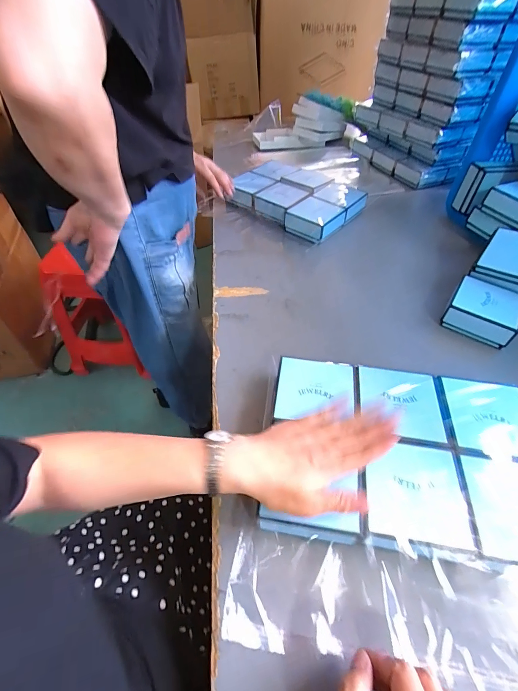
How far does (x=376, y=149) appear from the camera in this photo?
1074 millimetres

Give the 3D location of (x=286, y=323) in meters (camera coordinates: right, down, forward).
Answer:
(0.050, -0.040, 0.600)

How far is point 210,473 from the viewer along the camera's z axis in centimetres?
29.4

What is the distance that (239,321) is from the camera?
22.76 inches

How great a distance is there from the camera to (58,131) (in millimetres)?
276

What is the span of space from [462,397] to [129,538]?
482mm

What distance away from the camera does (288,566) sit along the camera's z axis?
32.2cm

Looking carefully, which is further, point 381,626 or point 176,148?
point 176,148

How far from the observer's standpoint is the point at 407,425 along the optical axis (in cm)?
37.5

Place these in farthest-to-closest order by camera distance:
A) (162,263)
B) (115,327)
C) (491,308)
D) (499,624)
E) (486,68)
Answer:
(115,327) → (486,68) → (162,263) → (491,308) → (499,624)

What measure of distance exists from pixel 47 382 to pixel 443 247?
1545 mm

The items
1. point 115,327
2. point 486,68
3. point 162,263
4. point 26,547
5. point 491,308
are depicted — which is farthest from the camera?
point 115,327

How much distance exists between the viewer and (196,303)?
0.77m

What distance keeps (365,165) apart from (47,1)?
100.0 centimetres

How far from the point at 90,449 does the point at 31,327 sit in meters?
1.37

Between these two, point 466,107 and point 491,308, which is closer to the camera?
point 491,308

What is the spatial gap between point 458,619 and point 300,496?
0.18 m

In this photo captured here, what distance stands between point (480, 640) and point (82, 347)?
55.34 inches

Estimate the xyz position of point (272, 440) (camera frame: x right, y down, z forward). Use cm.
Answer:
(1.3, 9.6, 32.9)

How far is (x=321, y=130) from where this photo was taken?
108.8cm

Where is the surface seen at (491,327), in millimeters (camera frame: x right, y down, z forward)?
(366, -28, 512)

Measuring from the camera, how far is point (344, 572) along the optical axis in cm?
32.5

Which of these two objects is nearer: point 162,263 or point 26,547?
point 26,547
